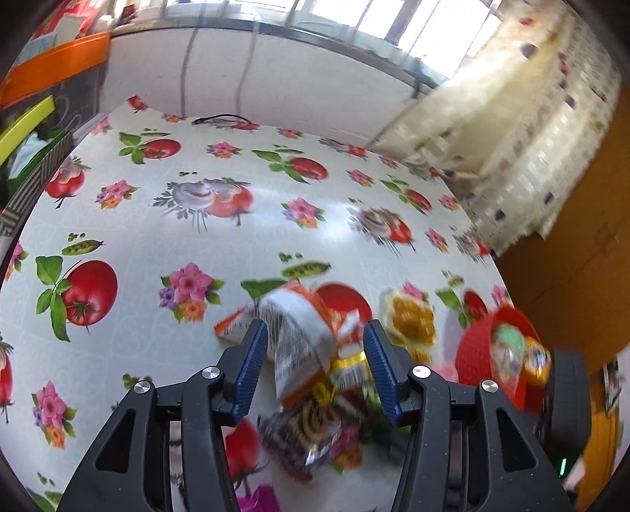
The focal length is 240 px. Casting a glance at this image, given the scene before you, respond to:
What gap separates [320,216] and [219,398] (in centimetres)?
26.5

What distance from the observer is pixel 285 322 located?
0.462ft

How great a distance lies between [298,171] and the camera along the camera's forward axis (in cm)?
35.7

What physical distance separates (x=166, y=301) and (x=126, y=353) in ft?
0.191

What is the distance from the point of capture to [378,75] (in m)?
0.411

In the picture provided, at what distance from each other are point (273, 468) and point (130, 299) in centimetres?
17.4

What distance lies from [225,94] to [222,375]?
1.807 feet

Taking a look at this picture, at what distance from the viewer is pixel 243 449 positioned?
12.9cm

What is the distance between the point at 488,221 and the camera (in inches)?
28.46

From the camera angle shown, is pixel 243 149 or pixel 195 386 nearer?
pixel 195 386

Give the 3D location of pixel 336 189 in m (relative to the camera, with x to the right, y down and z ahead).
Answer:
(0.035, -0.115, 0.360)

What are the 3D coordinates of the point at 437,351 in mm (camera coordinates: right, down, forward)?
(142, 99, 239)

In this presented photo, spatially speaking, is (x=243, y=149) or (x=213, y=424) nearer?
(x=213, y=424)

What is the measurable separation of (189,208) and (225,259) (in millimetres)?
82

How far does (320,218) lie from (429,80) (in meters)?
0.532

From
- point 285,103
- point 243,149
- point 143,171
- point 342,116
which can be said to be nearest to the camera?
point 143,171

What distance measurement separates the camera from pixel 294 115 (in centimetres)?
47.8

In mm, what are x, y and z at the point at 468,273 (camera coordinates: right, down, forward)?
(272, 16, 362)

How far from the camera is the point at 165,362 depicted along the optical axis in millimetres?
146

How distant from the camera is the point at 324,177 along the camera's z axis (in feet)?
1.216

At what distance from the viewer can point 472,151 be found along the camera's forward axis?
1.683 ft

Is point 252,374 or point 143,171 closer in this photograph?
point 252,374

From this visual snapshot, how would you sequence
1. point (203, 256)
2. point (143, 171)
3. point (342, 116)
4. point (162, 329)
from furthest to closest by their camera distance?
1. point (342, 116)
2. point (143, 171)
3. point (203, 256)
4. point (162, 329)
